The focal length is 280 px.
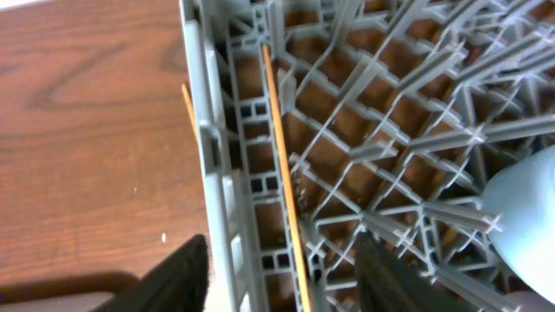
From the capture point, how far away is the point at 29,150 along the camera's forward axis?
277 mm

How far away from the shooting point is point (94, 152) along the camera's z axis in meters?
0.273

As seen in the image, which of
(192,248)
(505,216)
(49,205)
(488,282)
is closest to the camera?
(192,248)

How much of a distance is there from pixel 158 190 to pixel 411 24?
0.280 meters

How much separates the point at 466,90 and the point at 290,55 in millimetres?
158

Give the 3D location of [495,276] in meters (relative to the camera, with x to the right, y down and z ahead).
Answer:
(0.184, 0.101, 0.233)

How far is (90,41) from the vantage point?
0.923ft

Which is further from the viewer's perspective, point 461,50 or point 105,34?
point 105,34

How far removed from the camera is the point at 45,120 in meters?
0.278

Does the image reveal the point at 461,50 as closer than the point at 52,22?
Yes

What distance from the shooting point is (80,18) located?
284 mm

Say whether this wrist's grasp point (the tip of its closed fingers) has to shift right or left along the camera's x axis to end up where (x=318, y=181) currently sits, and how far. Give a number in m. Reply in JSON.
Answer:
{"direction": "right", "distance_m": 0.039}

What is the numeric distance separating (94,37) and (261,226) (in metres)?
0.251

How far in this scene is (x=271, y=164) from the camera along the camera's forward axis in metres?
0.256

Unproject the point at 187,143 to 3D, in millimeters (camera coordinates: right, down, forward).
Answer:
(-83, -11, 269)

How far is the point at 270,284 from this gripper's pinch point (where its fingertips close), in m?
0.175

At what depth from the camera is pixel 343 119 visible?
25.8cm

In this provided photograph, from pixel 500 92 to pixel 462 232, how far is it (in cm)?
12.6

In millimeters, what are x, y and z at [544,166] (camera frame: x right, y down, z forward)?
(169, 8, 175)

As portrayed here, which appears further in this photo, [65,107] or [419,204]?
[65,107]

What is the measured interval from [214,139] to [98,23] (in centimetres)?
21.4

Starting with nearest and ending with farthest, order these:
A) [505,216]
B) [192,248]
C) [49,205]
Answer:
[192,248]
[505,216]
[49,205]

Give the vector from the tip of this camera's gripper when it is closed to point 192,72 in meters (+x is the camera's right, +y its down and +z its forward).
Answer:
(-0.051, -0.086, 0.080)

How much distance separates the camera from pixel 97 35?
281 millimetres

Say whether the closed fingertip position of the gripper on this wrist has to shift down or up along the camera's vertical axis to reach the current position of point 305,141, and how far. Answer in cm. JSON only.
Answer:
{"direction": "up", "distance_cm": 4.7}

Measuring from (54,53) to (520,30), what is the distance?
1.442ft

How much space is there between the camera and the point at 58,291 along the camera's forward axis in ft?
0.871
